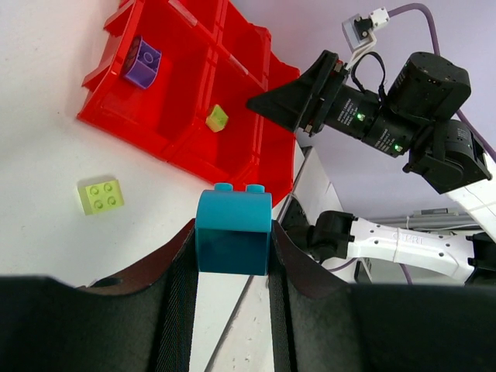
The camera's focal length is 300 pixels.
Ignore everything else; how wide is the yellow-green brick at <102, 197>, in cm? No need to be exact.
Approx. 3 centimeters.
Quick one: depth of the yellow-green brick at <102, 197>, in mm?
Approx. 339 millimeters.
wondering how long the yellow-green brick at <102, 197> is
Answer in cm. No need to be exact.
Approx. 4 centimeters.
